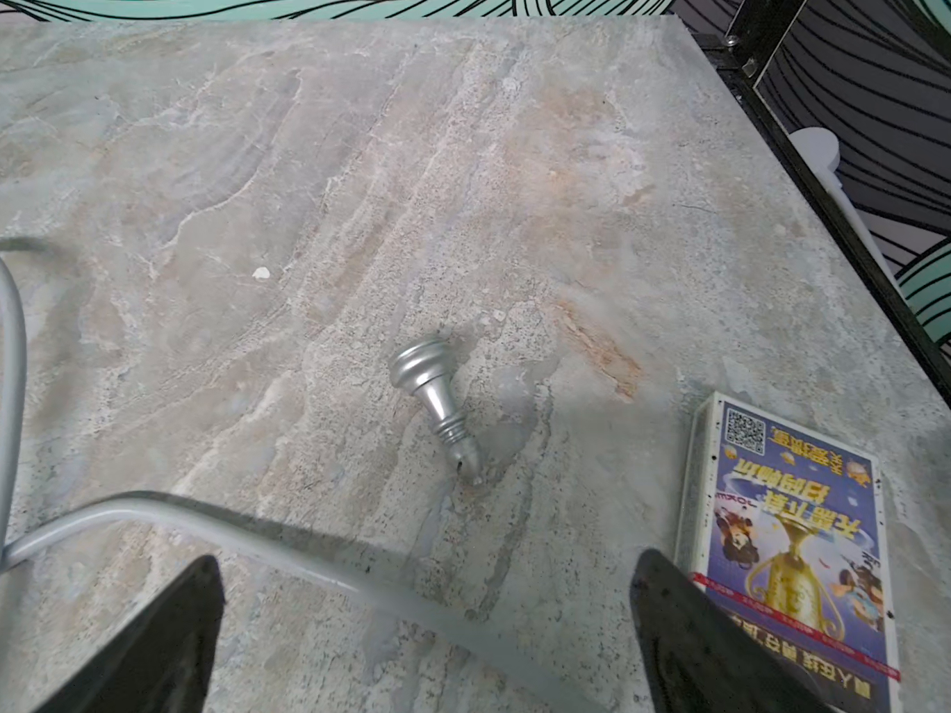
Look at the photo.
How far is the card box @ (792,549) displaced sideways from the gripper fingers? -> The horizontal offset in the image from the tool tip to the card box @ (792,549) is 0.130 metres right.
What's the left-right separation from the fingertips to the silver knob @ (433,396)? -> Compared with the fingertips, the silver knob @ (433,396) sits off to the side by 0.006 metres right.
How far must I push the gripper forward so the fingertips line up with the silver knob @ (433,396)? -> The gripper's remaining advance to be level with the silver knob @ (433,396) is 0.096 metres.
